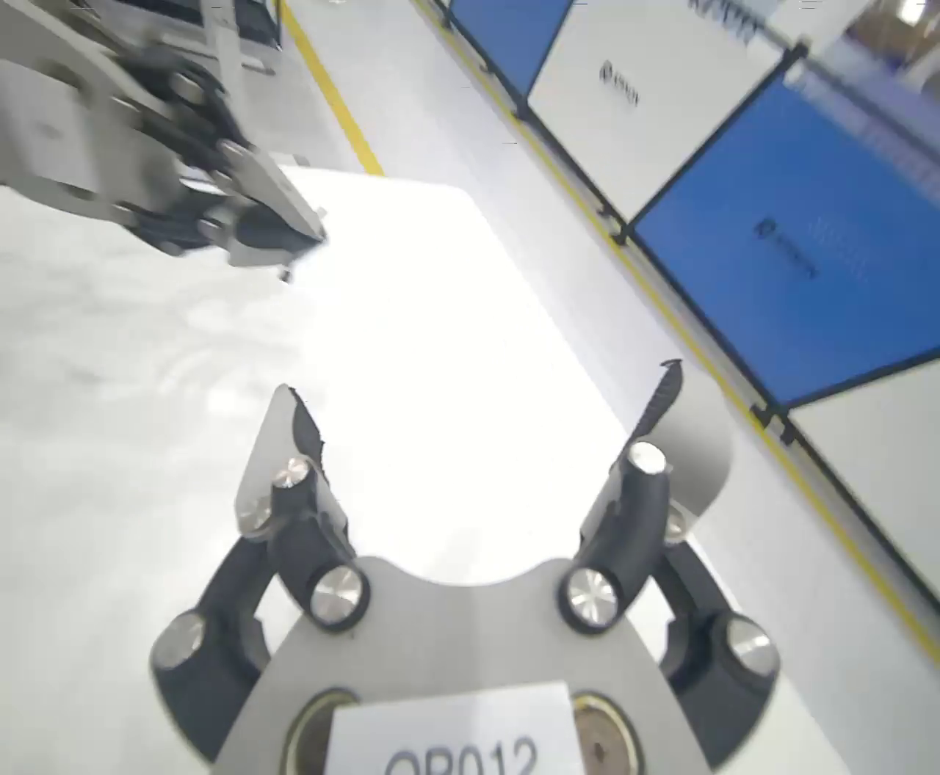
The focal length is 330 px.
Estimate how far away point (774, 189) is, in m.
1.327
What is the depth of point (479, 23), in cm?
226.7
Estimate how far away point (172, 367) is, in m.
0.275
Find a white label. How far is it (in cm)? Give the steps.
Location: (517, 730)
Edges: (332, 728), (574, 728)
Apparent span = 574 - 332 = 242 px
Physical span ≈ 3.2 cm
Depth = focal length * physical span / apparent span = 330 * 3.2 / 242 = 4.4 cm
